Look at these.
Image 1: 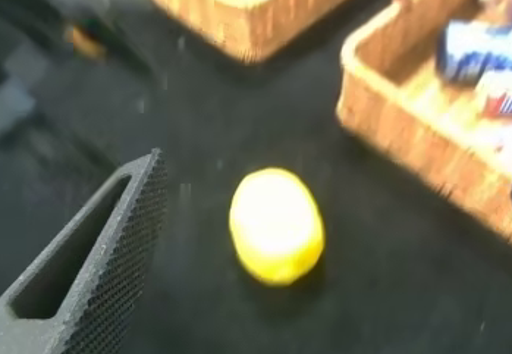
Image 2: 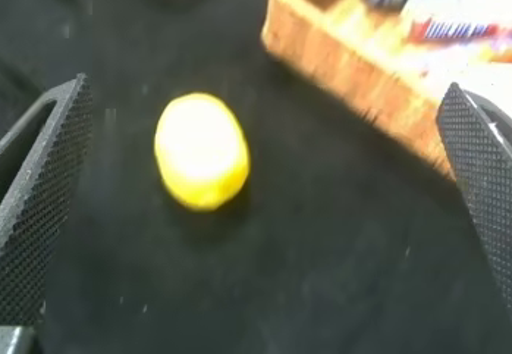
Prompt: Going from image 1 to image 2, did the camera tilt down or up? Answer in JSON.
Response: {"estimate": "down"}

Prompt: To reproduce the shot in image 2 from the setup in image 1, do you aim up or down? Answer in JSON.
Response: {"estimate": "down"}

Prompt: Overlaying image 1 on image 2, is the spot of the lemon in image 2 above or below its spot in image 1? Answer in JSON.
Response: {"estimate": "above"}

